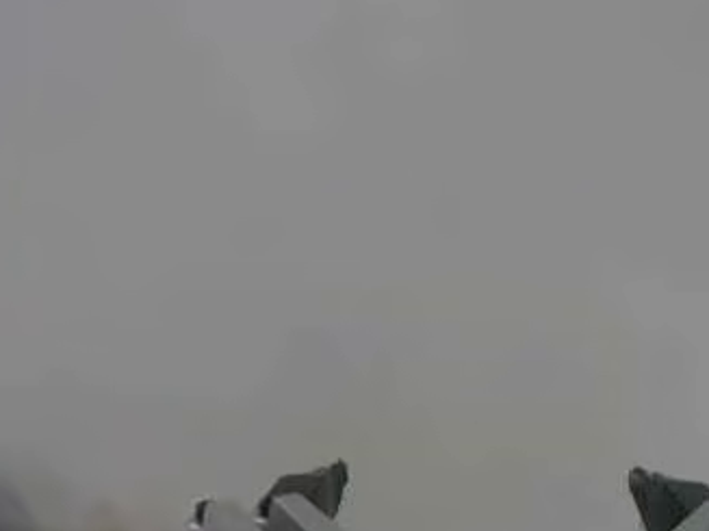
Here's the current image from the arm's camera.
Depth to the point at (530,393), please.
It's roughly 0.621 meters from the lens.
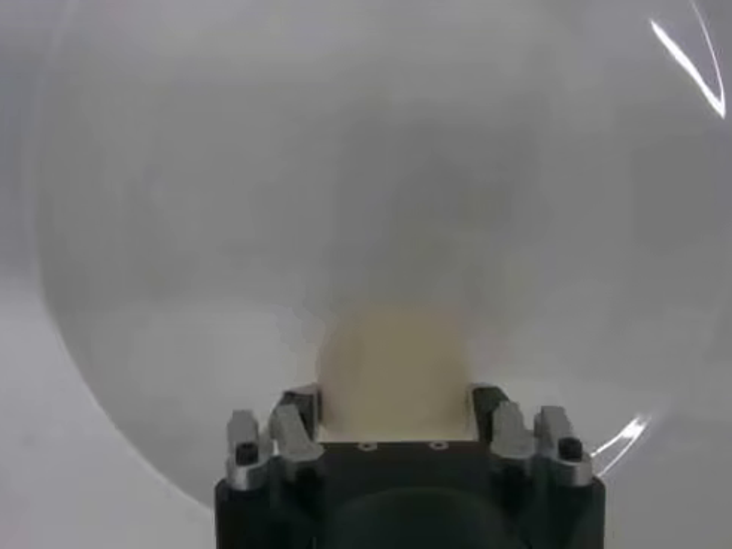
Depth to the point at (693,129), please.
It's roughly 0.226 meters from the lens.
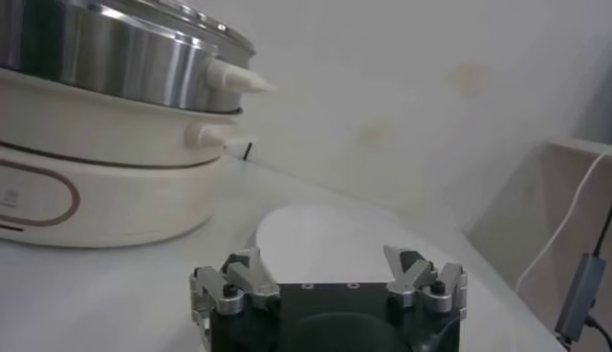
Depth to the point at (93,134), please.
It's roughly 0.249 meters from the lens.
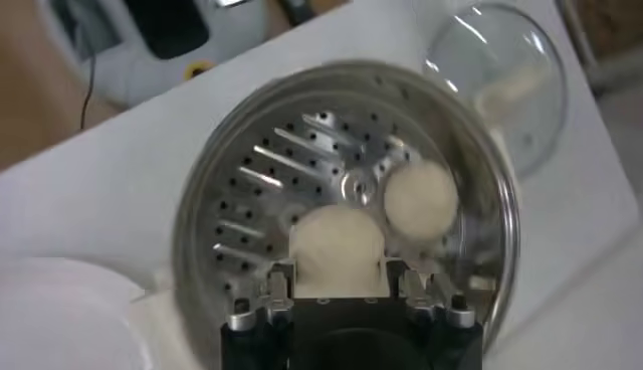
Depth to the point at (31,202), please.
It's roughly 0.388 meters from the lens.
